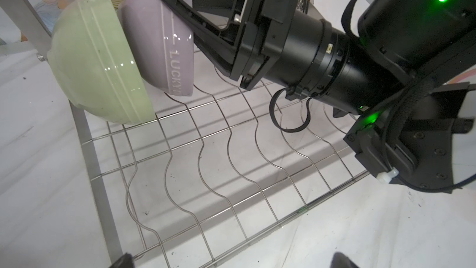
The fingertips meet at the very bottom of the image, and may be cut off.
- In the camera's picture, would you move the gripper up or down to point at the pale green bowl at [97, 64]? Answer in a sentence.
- I'd say up.
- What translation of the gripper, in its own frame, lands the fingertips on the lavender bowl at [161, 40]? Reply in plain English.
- Should be 0.06 meters to the left, 0.09 meters up and 0.14 meters forward.
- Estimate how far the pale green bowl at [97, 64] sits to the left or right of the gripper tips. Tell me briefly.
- About 0.10 meters to the left, I think.
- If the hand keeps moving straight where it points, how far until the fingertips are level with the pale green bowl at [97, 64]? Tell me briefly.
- 0.11 meters from the fingertips.
